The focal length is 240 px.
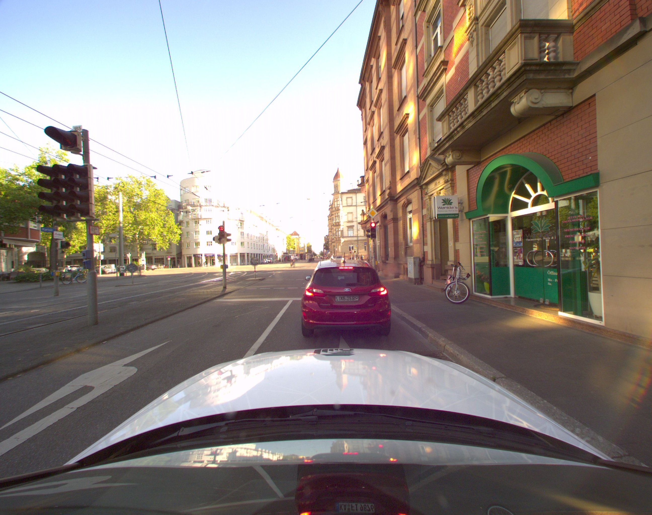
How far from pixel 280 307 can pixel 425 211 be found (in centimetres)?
731

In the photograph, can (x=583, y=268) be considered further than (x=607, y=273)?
Yes

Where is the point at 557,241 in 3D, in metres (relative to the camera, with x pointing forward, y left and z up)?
(4.62, -4.29, 0.27)

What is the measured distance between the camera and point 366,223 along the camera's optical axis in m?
24.3

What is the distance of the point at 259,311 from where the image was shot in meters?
6.91

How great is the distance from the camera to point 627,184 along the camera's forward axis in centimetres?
356

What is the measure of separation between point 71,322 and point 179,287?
25.1ft

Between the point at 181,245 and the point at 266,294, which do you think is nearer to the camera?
the point at 266,294

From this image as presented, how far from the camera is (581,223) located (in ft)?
15.4

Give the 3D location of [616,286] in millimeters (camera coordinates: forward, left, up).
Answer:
(3743, -4387, -460)

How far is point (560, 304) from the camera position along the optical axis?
4703 mm

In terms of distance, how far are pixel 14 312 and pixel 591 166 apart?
14.9 m

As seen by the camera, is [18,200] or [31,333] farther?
[18,200]

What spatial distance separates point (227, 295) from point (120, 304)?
11.3ft

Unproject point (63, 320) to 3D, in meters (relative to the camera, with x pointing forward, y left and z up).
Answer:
(6.21, 6.81, -1.62)

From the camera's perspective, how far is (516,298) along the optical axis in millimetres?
6400

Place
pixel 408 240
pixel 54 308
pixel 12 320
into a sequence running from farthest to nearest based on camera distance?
pixel 408 240
pixel 54 308
pixel 12 320

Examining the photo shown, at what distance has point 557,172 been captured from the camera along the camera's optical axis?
4.64 metres

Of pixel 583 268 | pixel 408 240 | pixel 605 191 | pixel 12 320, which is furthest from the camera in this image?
pixel 408 240

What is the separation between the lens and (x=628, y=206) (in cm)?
355

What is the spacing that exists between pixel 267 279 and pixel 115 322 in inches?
456

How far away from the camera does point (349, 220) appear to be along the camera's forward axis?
2476 inches

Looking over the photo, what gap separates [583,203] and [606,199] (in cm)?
98
